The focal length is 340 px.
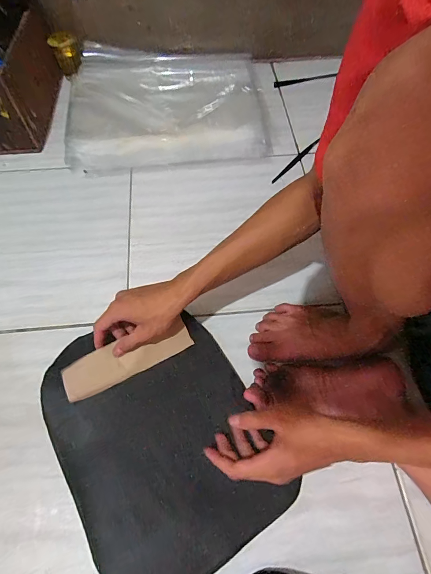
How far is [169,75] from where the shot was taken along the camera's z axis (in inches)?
33.83

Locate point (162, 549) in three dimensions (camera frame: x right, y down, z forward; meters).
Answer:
(-0.063, 0.315, 0.407)

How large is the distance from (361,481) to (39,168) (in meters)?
0.855

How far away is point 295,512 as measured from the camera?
1.529 feet

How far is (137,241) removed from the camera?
0.676 meters

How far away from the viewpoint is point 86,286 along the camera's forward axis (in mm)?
631

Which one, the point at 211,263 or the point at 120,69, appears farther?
the point at 120,69

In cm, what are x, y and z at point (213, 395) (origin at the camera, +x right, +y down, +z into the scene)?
(-0.4, 15.9, 49.4)

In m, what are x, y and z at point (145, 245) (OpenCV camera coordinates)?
(-0.138, -0.082, 0.670)

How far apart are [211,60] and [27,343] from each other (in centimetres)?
78.7

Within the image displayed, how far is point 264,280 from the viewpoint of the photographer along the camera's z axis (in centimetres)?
63.2

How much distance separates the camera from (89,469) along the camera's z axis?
17.32 inches

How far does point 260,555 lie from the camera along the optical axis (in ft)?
1.439

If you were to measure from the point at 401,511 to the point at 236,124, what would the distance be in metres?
0.779

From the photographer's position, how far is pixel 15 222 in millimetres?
700

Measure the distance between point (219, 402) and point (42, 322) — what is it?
1.120ft

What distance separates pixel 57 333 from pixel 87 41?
764 mm

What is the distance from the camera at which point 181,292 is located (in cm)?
46.5

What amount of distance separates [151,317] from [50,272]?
0.976 ft

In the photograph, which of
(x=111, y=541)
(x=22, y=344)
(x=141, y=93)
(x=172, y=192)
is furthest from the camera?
(x=141, y=93)

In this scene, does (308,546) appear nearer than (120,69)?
Yes

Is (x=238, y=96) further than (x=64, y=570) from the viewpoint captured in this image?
Yes

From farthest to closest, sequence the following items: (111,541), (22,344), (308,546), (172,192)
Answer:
(172,192) → (22,344) → (308,546) → (111,541)
